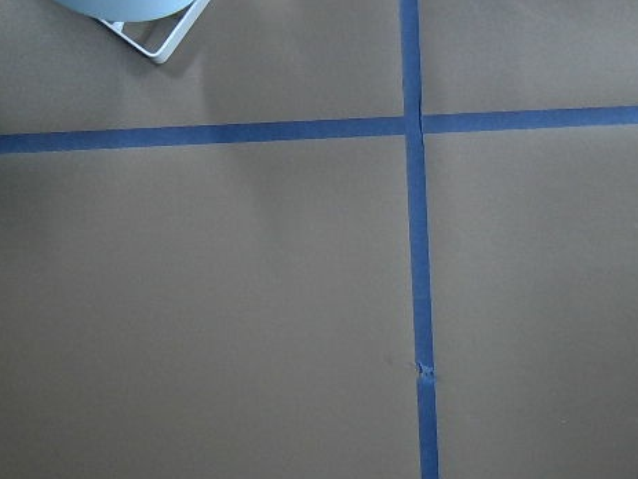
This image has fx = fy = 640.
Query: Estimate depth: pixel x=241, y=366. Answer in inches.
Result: Maybe 14 inches.
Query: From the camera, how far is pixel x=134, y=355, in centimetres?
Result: The camera is 34 centimetres from pixel x=134, y=355.
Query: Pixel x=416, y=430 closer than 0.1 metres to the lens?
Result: No
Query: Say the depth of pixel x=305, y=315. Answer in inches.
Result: Estimated at 14 inches.
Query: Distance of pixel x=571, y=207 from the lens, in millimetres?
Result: It's about 348 millimetres away.
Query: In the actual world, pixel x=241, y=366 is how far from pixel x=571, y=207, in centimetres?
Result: That's roughly 20 centimetres.
